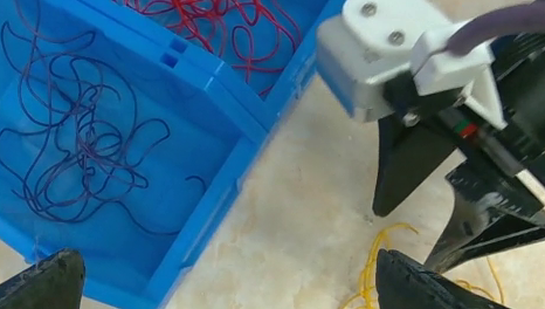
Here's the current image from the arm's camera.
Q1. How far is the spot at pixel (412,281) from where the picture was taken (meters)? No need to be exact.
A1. 0.12 meters

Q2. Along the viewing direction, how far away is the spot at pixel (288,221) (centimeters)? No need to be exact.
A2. 40 centimeters

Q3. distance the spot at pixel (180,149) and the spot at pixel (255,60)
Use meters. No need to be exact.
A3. 0.10 meters

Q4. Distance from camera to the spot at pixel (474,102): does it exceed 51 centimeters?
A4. nope

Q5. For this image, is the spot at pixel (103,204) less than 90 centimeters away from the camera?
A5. yep

